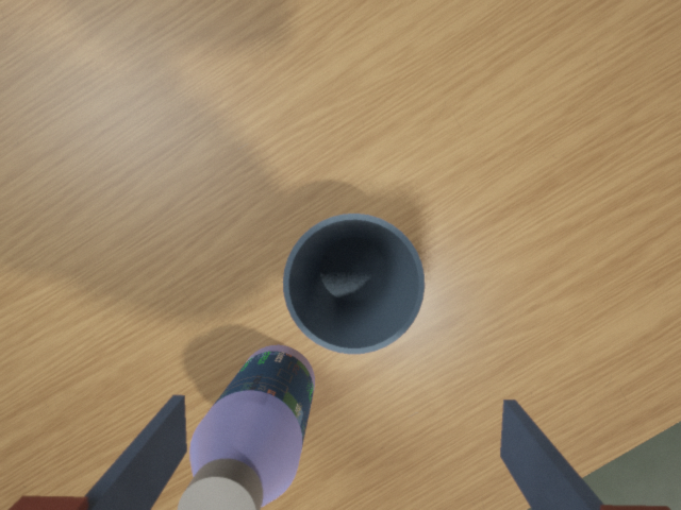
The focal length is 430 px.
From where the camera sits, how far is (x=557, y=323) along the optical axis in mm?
293

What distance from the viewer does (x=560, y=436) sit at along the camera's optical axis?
11.74 inches

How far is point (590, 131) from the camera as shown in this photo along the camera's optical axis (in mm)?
284

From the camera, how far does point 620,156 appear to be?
285 millimetres

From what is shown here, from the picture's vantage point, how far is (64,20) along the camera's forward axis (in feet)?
0.94

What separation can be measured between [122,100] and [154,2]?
6.7 centimetres

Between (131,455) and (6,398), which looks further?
(6,398)

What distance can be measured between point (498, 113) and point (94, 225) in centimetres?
28.4

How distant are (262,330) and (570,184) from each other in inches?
9.09

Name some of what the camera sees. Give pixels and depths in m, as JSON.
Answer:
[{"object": "cup", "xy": [353, 284], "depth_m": 0.290}, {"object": "bottle", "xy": [252, 434], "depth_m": 0.187}]

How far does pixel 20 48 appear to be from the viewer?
288mm

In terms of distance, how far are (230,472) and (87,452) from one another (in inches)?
8.10

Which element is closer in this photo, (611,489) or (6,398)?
(6,398)

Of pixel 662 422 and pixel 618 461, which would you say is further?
pixel 618 461

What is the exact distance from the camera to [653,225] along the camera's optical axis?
11.31 inches

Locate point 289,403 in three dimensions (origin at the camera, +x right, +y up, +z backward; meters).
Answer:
(-0.026, -0.076, -0.220)

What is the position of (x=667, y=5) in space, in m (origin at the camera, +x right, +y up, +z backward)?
(0.212, 0.162, -0.278)

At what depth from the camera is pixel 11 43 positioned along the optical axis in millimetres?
287
